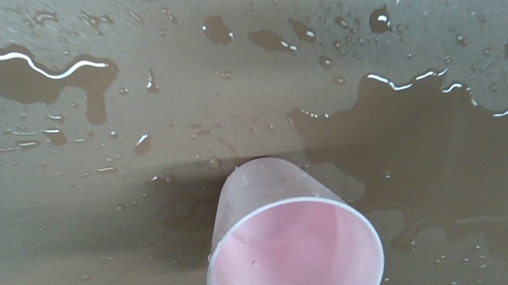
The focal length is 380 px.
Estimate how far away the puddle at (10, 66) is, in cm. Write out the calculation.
Actual size ≈ 3.0 cm
Opposite edges: (3, 97), (15, 45)
Size in pixels = √((15 - 3)² + (97 - 45)²) = 53 px
Distance = focal length · actual size / size in pixels = 380 · 3.0 / 53 = 21.5 cm
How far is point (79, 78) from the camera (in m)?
0.209
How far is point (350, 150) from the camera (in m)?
0.235
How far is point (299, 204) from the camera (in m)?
0.234
